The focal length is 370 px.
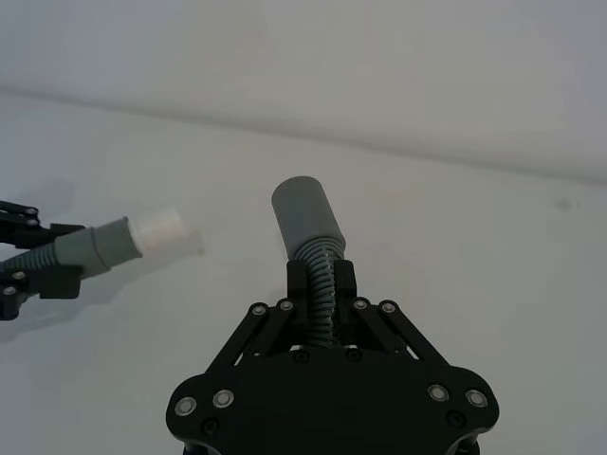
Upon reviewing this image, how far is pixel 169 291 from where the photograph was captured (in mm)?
251

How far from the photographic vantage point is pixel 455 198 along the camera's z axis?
29.7 cm

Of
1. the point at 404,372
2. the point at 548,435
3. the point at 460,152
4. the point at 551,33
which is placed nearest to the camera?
the point at 404,372

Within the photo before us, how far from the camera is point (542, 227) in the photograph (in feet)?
0.860

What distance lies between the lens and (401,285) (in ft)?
0.770

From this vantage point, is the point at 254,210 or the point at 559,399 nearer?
the point at 559,399

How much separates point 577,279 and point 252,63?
29.8cm

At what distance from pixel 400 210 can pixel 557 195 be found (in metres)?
0.122

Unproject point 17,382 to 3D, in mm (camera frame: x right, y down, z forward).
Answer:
(-159, 86, 204)

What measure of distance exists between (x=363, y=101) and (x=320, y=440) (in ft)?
0.973

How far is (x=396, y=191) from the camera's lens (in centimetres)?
31.4

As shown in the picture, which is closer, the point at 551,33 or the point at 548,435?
the point at 548,435

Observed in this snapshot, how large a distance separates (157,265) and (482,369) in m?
0.219

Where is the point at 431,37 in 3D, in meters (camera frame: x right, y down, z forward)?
(0.091, -0.137, 0.267)

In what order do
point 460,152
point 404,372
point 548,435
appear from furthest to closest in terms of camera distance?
point 460,152 > point 548,435 > point 404,372

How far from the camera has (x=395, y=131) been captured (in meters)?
0.345

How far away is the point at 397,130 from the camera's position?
343 millimetres

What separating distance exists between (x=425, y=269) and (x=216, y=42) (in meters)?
0.263

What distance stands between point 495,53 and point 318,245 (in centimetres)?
20.4

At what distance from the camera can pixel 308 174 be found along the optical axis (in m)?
0.339

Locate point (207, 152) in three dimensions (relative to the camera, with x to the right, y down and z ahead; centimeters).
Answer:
(-9.4, -7.2, 35.7)

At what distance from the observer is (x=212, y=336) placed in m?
0.221
